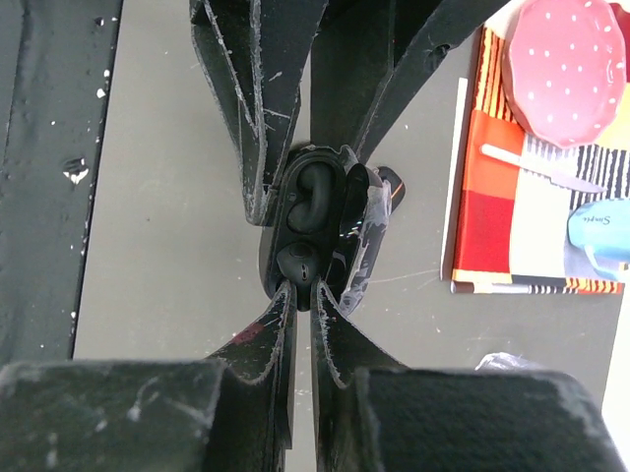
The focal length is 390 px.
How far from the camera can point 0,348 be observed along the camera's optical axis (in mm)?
303

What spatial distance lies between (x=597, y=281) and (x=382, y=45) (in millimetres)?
563

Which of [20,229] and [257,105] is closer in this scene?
[257,105]

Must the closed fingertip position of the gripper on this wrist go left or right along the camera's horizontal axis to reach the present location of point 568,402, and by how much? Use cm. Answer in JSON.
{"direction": "right", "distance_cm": 2.5}

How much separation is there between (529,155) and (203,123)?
0.388 metres

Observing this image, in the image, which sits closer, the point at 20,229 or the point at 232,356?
the point at 232,356

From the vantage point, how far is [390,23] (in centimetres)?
11.5

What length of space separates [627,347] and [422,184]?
1.459 feet

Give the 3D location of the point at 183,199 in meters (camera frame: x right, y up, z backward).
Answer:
(-0.117, 0.036, -0.344)

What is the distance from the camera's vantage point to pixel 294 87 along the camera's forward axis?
0.111m

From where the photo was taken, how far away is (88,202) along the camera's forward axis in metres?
0.317

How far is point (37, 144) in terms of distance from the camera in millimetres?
299

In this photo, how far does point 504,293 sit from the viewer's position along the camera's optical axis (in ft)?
1.595

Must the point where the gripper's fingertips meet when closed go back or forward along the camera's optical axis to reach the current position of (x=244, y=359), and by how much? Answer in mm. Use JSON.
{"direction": "back", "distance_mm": 72}

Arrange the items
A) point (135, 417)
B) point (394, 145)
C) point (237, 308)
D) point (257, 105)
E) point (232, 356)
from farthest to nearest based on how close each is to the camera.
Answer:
point (394, 145)
point (237, 308)
point (257, 105)
point (232, 356)
point (135, 417)

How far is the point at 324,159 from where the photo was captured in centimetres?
13.2

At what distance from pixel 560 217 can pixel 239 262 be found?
1.383 ft

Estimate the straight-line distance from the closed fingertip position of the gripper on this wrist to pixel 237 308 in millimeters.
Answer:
236

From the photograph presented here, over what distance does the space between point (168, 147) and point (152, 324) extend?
15.8 cm

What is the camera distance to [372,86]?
125 millimetres

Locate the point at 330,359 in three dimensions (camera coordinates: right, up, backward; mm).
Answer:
(3, -24, -78)

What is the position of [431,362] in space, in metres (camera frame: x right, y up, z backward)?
(0.139, -0.146, -0.457)

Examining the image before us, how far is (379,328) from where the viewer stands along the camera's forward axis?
42.7 centimetres

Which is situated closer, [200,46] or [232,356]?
[232,356]

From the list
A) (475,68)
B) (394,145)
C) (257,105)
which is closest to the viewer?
(257,105)

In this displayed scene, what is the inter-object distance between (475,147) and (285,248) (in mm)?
371

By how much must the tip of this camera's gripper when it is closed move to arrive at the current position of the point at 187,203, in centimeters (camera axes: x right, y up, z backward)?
(-11.1, 5.3, -19.7)
